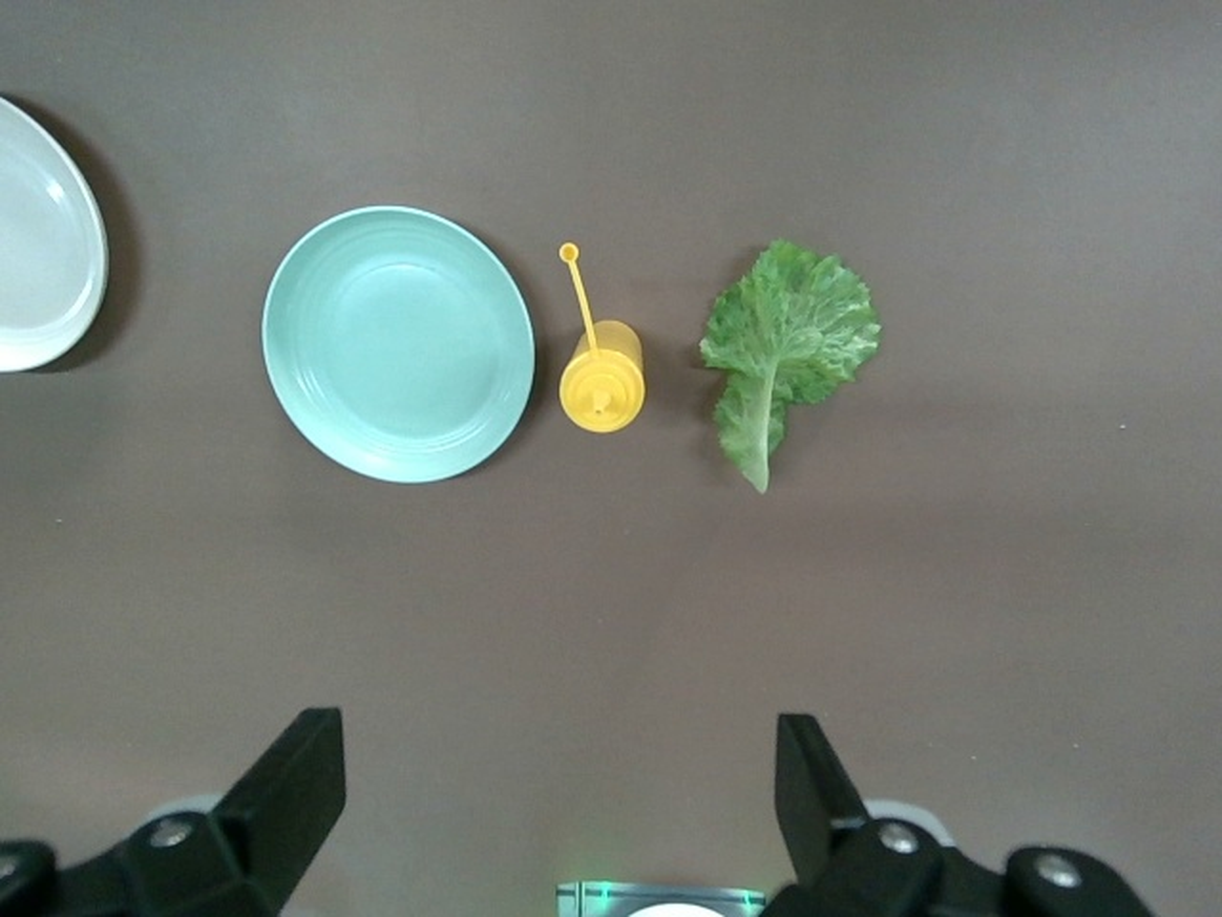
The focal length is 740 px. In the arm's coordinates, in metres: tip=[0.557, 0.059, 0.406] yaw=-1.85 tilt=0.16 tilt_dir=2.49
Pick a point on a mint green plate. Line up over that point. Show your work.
Mint green plate: pixel (396, 323)
Going straight down, the gripper lands at: (626, 398)
Error right in the image ≈ -0.170 m
Error up in the image ≈ 0.058 m
Image right, in the arm's axes = (cos(yaw), sin(yaw)) = (cos(-1.85), sin(-1.85)) = (-0.276, -0.961)
Image up, in the arm's axes = (-sin(yaw), cos(yaw)) = (0.961, -0.276)
Move = error right × image right + error up × image up = -0.170 × (-0.276, -0.961) + 0.058 × (0.961, -0.276) = (0.103, 0.147) m
New position = tip + move = (0.557, 0.059) + (0.103, 0.147) = (0.660, 0.206) m
Length of the move = √(0.103² + 0.147²) = 0.179 m
Lined up already (within 0.02 m)? 0.179 ≥ 0.02, so no
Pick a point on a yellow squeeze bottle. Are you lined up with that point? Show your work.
Yellow squeeze bottle: pixel (604, 373)
Going straight down, the gripper lands at: (626, 398)
Error right in the image ≈ -0.007 m
Error up in the image ≈ 0.042 m
Image right, in the arm's axes = (cos(yaw), sin(yaw)) = (cos(-1.85), sin(-1.85)) = (-0.276, -0.961)
Image up, in the arm's axes = (-sin(yaw), cos(yaw)) = (0.961, -0.276)
Move = error right × image right + error up × image up = -0.007 × (-0.276, -0.961) + 0.042 × (0.961, -0.276) = (0.042, -0.005) m
New position = tip + move = (0.557, 0.059) + (0.042, -0.005) = (0.599, 0.054) m
Length of the move = √(0.042² + (-0.005)²) = 0.042 m
Lined up (within 0.02 m)? 0.042 ≥ 0.02, so no
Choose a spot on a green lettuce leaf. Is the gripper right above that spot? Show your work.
Green lettuce leaf: pixel (791, 333)
Going straight down, the gripper lands at: (626, 398)
Error right in the image ≈ 0.118 m
Error up in the image ≈ 0.050 m
Image right, in the arm's axes = (cos(yaw), sin(yaw)) = (cos(-1.85), sin(-1.85)) = (-0.276, -0.961)
Image up, in the arm's axes = (-sin(yaw), cos(yaw)) = (0.961, -0.276)
Move = error right × image right + error up × image up = 0.118 × (-0.276, -0.961) + 0.050 × (0.961, -0.276) = (0.015, -0.127) m
New position = tip + move = (0.557, 0.059) + (0.015, -0.127) = (0.572, -0.068) m
Length of the move = √(0.015² + (-0.127)²) = 0.128 m
Lined up (within 0.02 m)? 0.128 ≥ 0.02, so no
